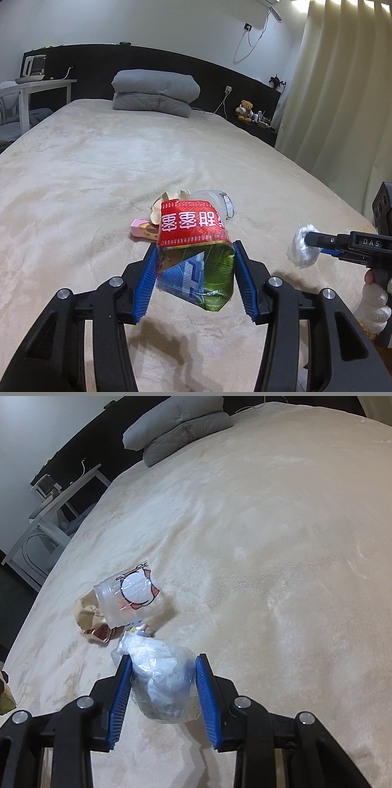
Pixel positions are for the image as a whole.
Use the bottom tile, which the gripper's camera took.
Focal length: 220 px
How far from pixel 175,766 is the crumpled brown paper bag near 88,616?
=> around 21.8 cm
How far from pixel 226,571 is pixel 35,572?
=> around 158.2 cm
How far from pixel 182,757 is pixel 99,543?
=> around 62.5 cm
How far from pixel 85,621 is pixel 250,502?
=> around 32.2 cm
What's the distance from my viewpoint to the crumpled brown paper bag near 88,616?
=> around 27.2 cm
I'd like the distance from the camera to pixel 182,757.
=> around 15.7 cm
Which is at less depth: pixel 226,571 or pixel 175,766?
=> pixel 175,766
